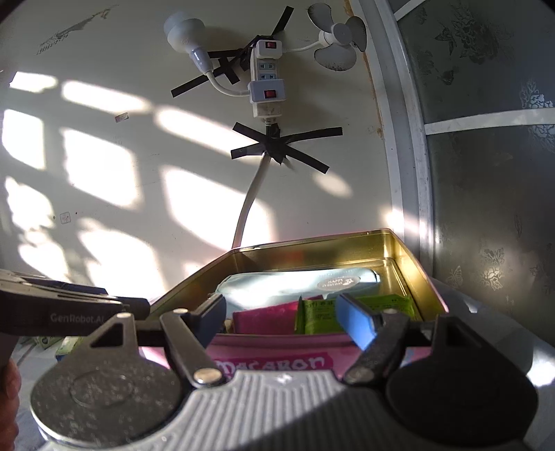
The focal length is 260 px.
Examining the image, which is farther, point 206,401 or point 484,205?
point 484,205

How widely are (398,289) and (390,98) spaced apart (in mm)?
379

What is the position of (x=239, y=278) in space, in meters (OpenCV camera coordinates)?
(-0.062, 0.056, 0.345)

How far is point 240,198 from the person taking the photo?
0.484 meters

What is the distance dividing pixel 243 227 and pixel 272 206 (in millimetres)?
69

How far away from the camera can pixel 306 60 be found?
443 millimetres

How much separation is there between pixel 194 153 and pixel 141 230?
188 mm

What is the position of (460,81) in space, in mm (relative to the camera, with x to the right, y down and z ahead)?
(306, -272, 304)

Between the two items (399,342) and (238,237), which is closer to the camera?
(399,342)

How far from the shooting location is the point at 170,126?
1.405 feet

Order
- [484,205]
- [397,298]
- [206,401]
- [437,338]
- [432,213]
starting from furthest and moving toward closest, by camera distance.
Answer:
[432,213] → [484,205] → [397,298] → [437,338] → [206,401]

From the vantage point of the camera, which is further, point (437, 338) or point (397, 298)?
point (397, 298)

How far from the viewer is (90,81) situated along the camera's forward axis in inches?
14.13

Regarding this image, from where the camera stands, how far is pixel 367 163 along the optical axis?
0.514 m

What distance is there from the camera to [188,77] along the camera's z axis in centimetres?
41.1

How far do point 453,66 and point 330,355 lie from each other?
1.601ft

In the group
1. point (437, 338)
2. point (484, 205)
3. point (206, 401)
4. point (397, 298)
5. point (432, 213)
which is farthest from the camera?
point (432, 213)

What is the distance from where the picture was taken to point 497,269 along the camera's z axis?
0.327 m

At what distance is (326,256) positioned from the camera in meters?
0.452

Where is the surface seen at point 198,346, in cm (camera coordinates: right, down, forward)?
(-2.5, 3.2, 6.8)

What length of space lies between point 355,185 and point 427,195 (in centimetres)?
15.6

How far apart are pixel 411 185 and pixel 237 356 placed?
48.9 centimetres

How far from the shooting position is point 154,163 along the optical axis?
17.24 inches
